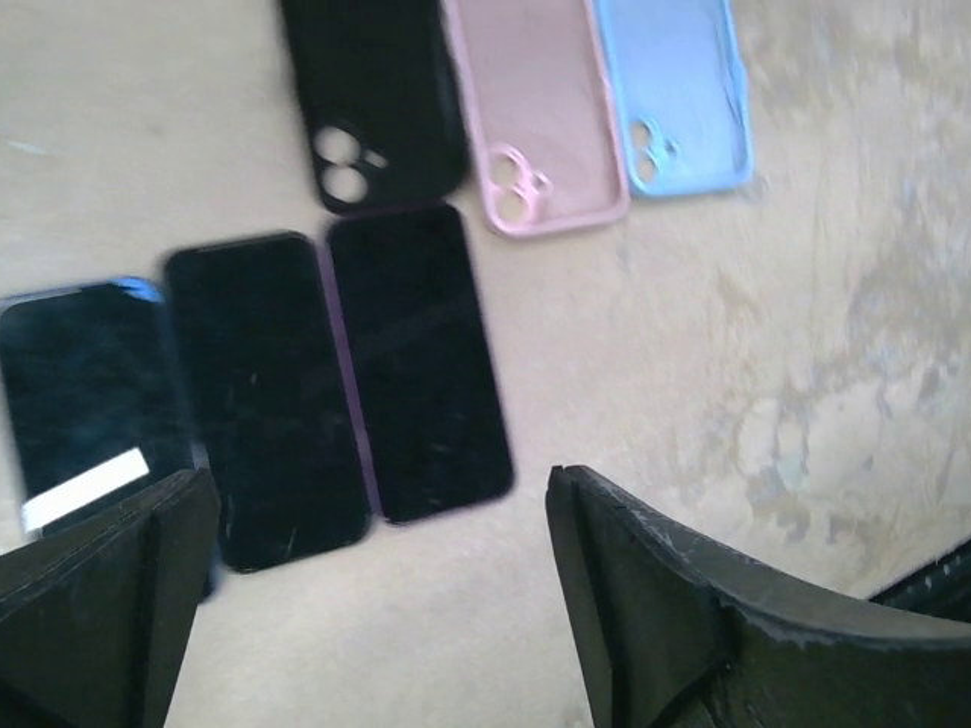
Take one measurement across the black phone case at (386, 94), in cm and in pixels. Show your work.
Physical span ≈ 7.5 cm
Endpoints: (302, 110), (456, 82)
Apparent span = √((456 − 302)² + (110 − 82)²) = 157 px
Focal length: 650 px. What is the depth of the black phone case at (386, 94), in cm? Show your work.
Depth = focal length × physical span ÷ apparent span = 650 × 7.5 ÷ 157 = 31.1 cm
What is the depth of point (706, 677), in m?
0.07
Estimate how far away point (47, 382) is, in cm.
27.2
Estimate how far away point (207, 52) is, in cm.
29.4
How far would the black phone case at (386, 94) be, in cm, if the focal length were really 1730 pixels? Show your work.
Depth = focal length × physical span ÷ apparent span = 1730 × 7.5 ÷ 157 = 82.6 cm
